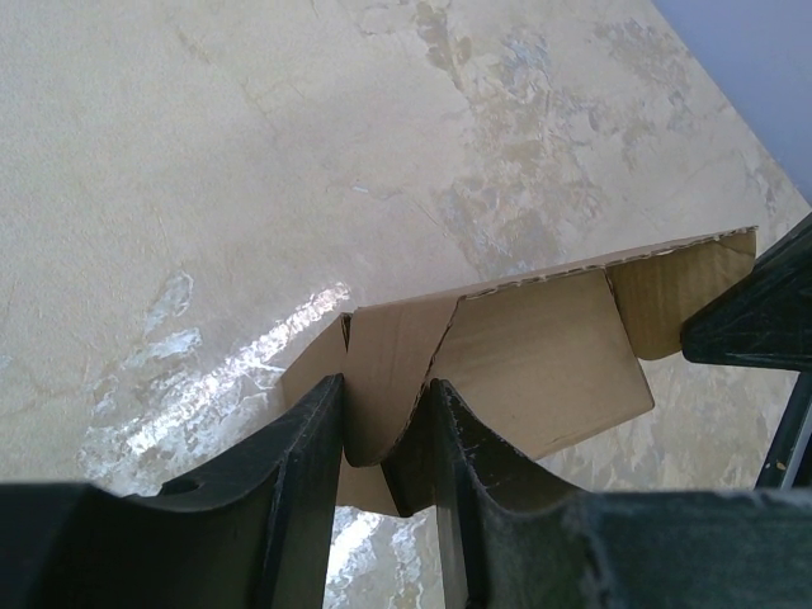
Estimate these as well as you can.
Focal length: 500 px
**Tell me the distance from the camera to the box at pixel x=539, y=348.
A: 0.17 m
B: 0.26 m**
A

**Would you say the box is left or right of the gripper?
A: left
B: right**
B

